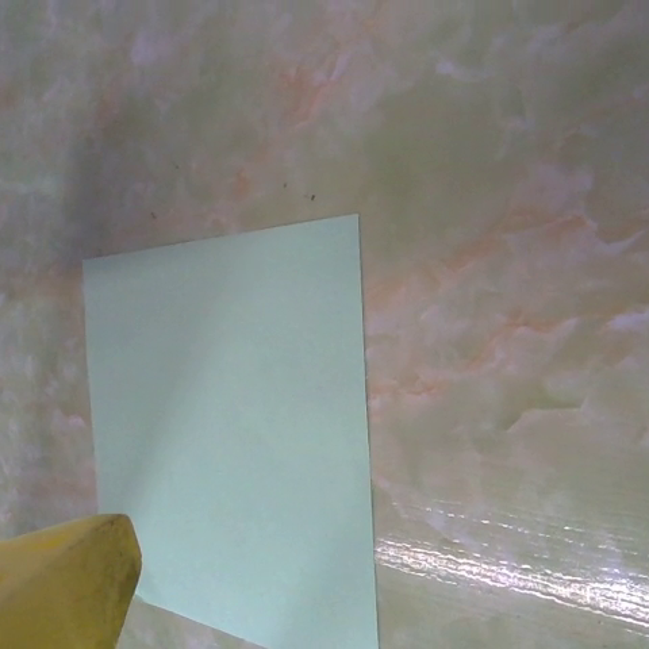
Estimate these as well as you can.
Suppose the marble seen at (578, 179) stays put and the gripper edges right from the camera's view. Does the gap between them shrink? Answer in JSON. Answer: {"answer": "yes"}
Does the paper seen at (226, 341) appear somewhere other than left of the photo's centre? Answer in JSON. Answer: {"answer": "no"}
